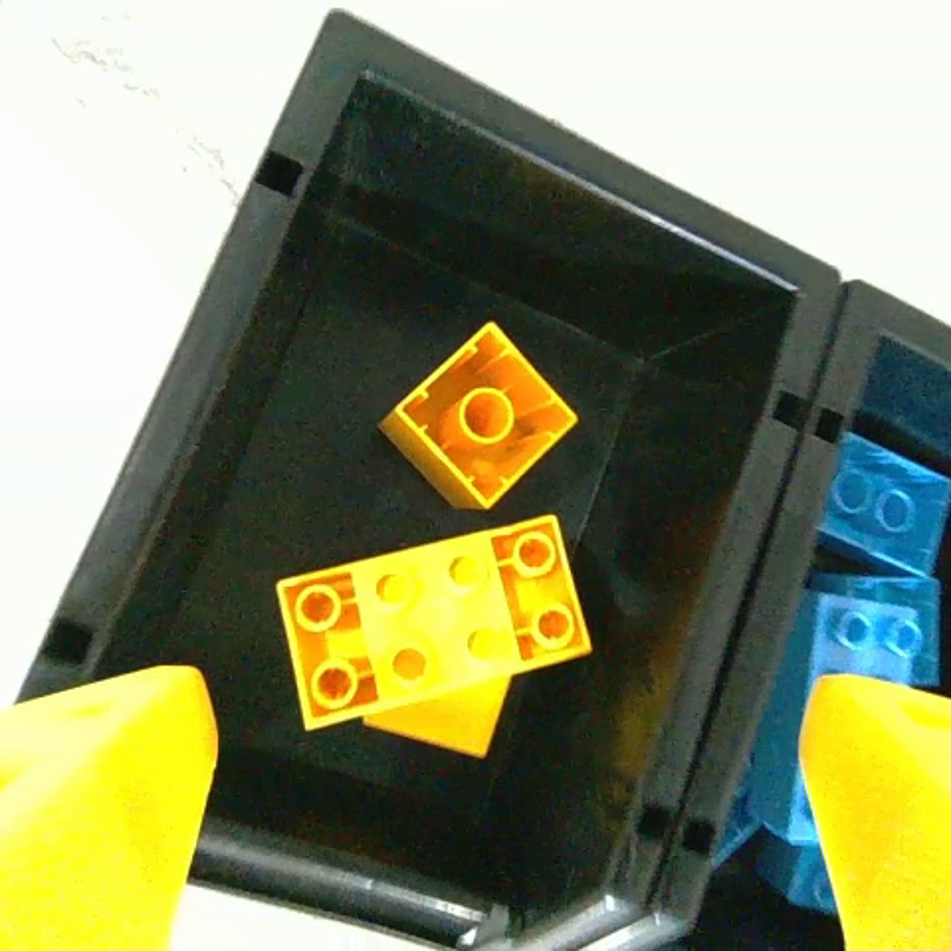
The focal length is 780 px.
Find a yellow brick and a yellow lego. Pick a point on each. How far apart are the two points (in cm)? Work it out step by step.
Yellow brick: pixel (426, 623), depth ~ 17.1 cm
Yellow lego: pixel (484, 417), depth ~ 20.3 cm
Offset across the image ~ 4.9 cm
Depth offset = 20.3 - 17.1 = 3.2 cm
Total distance = sqrt(offset across the image**2 + depth offset**2) = sqrt(4.9**2 + 3.2**2) = 5.9 cm
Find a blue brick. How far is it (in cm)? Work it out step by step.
Location: (888, 504)
Edges: (868, 561), (903, 458)
Size in pixels = sqrt((903 - 868)**2 + (561 - 458)**2) = 109 px
True size ~ 3.2 cm
Distance from the camera = focal length * true size / size in pixels = 780 * 3.2 / 109 = 22.9 cm
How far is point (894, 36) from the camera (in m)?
0.274
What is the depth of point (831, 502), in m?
0.224
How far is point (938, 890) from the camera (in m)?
0.066
